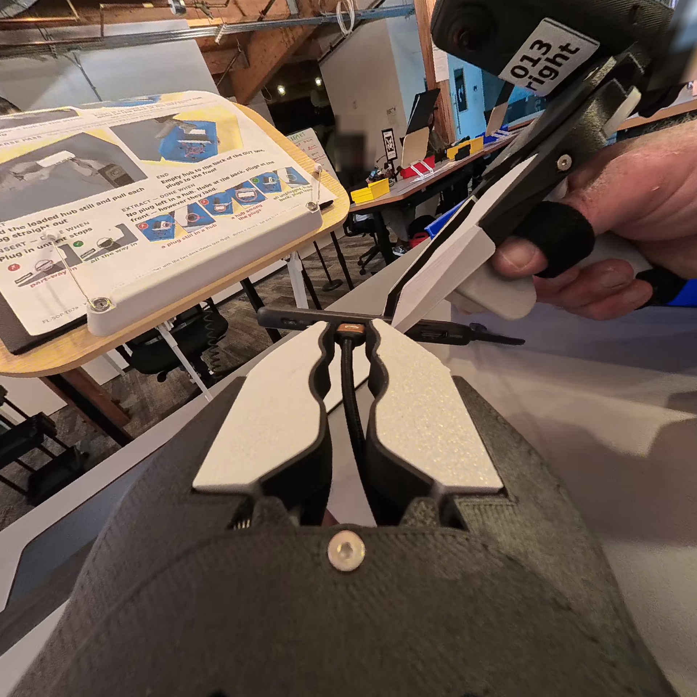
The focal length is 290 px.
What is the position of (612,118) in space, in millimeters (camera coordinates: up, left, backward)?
(95, -109, -121)

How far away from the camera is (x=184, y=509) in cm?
5.8

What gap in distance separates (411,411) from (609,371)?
23.7 centimetres

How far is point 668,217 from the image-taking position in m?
0.132

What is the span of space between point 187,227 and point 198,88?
16.429 feet

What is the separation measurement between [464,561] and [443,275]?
116 millimetres

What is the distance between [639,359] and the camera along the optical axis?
0.744 ft

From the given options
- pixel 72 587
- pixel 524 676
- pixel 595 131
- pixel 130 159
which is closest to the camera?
pixel 524 676

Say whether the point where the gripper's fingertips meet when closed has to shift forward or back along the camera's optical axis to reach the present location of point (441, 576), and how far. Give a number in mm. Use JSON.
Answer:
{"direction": "back", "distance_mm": 97}

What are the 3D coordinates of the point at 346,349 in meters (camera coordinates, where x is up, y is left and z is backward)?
(-0.001, 0.001, -0.127)

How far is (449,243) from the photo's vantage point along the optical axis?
14.2cm

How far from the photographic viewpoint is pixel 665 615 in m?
0.122

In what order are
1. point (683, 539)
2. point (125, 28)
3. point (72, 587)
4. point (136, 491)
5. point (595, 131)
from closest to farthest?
point (136, 491) → point (595, 131) → point (683, 539) → point (72, 587) → point (125, 28)

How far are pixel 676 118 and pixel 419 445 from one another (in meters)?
1.874

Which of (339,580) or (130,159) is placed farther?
(130,159)

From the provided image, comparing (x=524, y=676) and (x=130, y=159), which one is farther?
(x=130, y=159)

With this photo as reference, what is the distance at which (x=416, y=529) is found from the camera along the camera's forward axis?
0.052 metres

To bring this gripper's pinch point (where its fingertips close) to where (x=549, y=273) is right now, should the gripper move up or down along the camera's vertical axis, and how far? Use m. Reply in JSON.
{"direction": "up", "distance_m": 0.025}

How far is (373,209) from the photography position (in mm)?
2362

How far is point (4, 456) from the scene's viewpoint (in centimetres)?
150.7

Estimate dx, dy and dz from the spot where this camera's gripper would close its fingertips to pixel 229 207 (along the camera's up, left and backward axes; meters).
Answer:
(0.121, 0.112, -0.132)

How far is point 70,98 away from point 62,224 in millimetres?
4570

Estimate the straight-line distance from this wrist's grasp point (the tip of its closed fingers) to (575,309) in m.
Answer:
0.144

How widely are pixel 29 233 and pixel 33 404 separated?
3.916 m

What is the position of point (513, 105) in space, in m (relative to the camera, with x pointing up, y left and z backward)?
(4.100, -2.779, -4.925)

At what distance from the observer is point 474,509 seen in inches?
2.31

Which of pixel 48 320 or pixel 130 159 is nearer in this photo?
pixel 48 320
